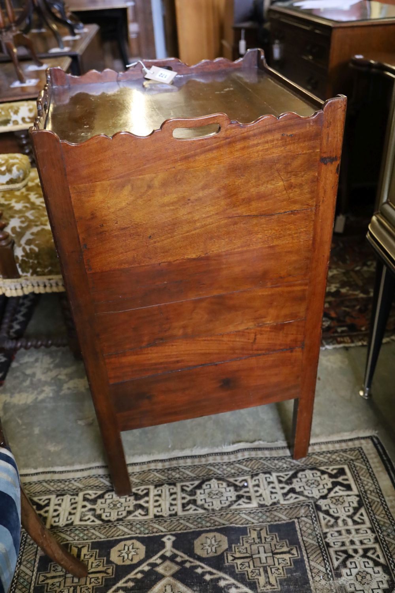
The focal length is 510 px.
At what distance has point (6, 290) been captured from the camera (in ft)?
5.98

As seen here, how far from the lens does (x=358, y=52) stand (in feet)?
7.63

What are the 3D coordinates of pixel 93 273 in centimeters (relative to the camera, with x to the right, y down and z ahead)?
(-24, -5, 116)

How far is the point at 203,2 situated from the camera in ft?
16.0

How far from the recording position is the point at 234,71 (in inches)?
67.2

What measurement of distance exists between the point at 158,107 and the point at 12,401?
1222 millimetres

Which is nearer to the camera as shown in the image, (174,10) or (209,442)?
(209,442)

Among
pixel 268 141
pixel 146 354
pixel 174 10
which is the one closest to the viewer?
pixel 268 141

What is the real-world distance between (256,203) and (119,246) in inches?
12.8

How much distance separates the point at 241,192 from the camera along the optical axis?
3.70ft

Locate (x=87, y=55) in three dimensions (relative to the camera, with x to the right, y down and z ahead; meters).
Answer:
(-0.80, -1.77, 3.72)

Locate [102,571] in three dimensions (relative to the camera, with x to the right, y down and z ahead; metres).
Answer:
(-0.26, 0.74, 1.36)

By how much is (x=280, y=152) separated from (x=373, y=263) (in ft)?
5.52

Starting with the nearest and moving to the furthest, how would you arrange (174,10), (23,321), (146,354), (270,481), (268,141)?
(268,141)
(146,354)
(270,481)
(23,321)
(174,10)

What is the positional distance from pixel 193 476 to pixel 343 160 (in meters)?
1.84

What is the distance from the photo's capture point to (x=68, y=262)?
44.7 inches

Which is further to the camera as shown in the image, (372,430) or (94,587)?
(372,430)

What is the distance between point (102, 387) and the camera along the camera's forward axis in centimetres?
134

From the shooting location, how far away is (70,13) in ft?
14.2

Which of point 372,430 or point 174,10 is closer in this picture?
point 372,430

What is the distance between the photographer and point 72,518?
4.93 ft

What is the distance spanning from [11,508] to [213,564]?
68 centimetres

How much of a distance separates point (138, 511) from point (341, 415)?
77cm
